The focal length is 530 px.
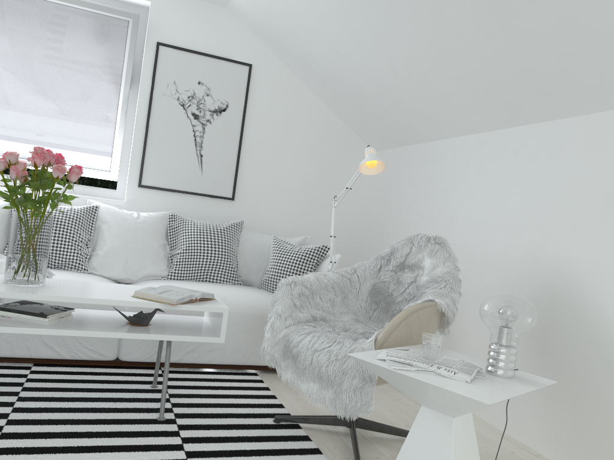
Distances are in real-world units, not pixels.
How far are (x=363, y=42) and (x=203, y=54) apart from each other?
137cm

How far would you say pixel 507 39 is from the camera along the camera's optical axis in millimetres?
2434

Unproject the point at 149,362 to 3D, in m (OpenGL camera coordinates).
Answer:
(-0.88, -0.74, -2.97)

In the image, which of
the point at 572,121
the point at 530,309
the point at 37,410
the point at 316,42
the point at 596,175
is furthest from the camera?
the point at 316,42

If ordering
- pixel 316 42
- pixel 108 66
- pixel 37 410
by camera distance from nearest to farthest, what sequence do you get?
pixel 37 410, pixel 316 42, pixel 108 66

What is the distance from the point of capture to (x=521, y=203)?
9.32 ft

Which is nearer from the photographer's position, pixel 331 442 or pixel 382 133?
pixel 331 442

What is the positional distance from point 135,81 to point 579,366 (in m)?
3.44

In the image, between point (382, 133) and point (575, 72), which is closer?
point (575, 72)

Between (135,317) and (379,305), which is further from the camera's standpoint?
(379,305)

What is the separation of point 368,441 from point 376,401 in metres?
0.60

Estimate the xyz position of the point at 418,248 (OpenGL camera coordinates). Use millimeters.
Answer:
(567, -93, -2713)

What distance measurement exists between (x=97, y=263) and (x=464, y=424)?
95.2 inches

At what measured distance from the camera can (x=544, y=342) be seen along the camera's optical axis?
2580mm

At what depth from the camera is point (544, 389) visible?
255cm

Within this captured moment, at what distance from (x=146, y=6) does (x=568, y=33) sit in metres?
3.01

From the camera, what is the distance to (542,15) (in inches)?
86.3

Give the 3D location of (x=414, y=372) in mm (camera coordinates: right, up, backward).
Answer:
(335, -447, -1663)

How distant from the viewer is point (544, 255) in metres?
2.65

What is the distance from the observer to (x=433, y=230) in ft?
11.7

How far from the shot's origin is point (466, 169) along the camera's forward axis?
10.9 ft

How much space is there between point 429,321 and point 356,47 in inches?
74.6

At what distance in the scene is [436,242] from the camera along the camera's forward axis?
105 inches
